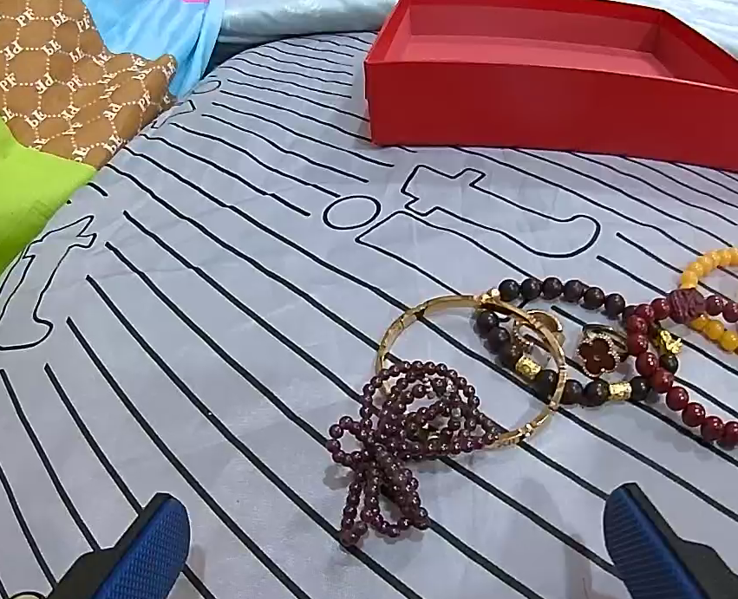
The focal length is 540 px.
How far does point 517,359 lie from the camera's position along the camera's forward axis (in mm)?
165

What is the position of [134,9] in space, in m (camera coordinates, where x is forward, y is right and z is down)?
(0.438, -0.233, -0.291)

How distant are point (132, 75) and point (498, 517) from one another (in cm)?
42.4

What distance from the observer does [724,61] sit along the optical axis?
284 millimetres

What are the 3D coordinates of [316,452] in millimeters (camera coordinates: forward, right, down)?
(151, -15, 45)

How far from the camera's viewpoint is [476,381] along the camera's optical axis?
0.17m

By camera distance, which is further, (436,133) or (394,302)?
(436,133)

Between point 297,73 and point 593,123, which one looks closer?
point 593,123

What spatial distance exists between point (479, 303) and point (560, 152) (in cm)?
13.1

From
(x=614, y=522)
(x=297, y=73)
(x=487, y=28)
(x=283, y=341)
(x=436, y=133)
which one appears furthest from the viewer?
(x=487, y=28)

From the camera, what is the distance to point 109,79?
1.272 ft

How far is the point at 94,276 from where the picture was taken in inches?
8.69

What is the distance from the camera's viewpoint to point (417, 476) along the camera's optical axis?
0.14 meters

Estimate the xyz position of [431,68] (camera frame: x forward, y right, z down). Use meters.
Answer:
(0.247, 0.030, -0.116)

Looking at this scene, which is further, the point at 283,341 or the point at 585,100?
the point at 585,100

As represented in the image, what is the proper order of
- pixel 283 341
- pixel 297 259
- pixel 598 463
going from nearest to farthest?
pixel 598 463
pixel 283 341
pixel 297 259

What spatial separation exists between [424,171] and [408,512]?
177 mm

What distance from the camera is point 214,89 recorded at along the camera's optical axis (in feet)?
1.27

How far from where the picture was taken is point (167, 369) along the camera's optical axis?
0.18 m

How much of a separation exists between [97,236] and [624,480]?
25.3 cm

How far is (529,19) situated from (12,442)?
48.3cm

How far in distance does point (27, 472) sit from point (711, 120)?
1.142 ft

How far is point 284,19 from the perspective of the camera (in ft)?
1.50
